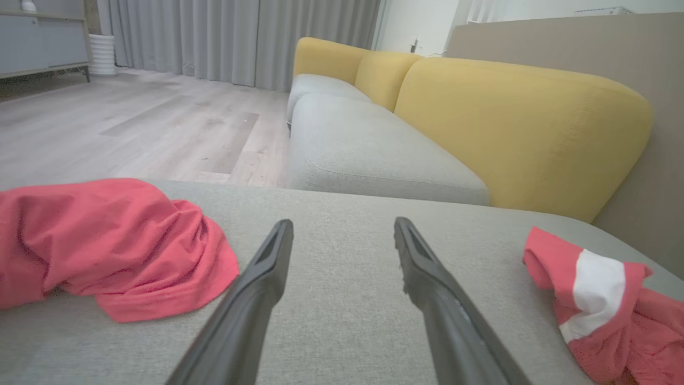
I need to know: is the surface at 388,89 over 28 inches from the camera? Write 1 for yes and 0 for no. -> 1
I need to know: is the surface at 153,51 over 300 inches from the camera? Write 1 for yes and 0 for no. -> 0
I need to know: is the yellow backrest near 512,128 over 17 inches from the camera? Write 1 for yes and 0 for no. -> 1
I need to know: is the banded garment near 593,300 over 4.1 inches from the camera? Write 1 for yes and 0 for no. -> 1
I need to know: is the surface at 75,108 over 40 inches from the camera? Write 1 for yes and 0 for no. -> 1
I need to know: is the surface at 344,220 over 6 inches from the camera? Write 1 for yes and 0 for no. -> 1
